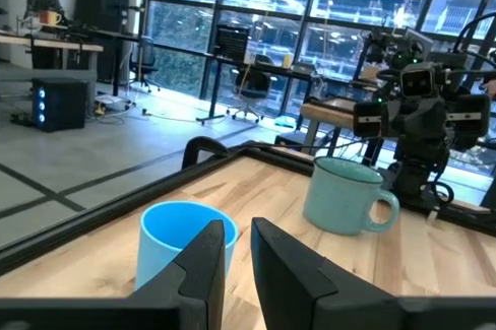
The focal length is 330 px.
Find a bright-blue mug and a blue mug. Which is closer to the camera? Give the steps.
Bright-blue mug: at (174, 219), depth ~ 32.7 cm
Blue mug: at (346, 191), depth ~ 49.3 cm
Depths: 32.7 < 49.3
Closer to the camera: bright-blue mug
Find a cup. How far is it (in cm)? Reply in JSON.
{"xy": [50, 16], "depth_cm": 320.5}
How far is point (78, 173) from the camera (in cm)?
252.5
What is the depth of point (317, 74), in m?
3.547
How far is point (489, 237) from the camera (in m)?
0.615
